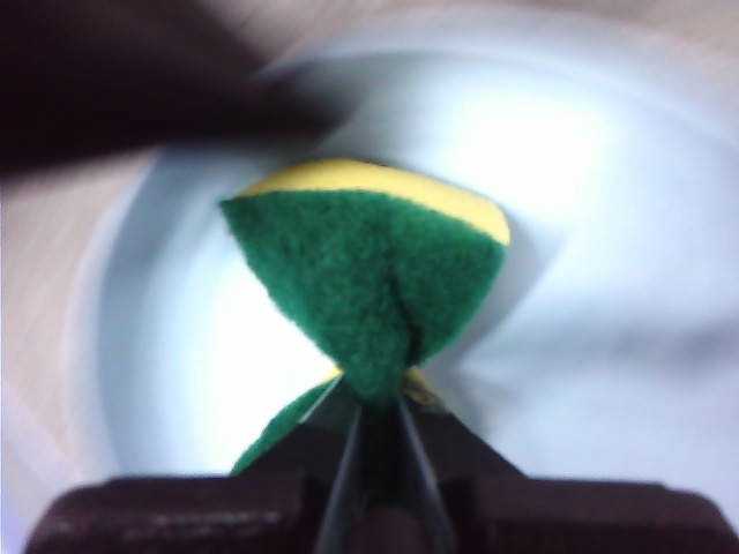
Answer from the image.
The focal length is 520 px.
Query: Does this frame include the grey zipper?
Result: no
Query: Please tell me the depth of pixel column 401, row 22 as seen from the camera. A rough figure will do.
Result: 20 cm
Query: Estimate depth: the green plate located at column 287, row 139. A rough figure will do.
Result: no green plate in view
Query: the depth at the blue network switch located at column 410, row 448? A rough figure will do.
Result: no blue network switch visible
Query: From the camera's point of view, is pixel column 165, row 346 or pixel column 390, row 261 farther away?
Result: pixel column 165, row 346
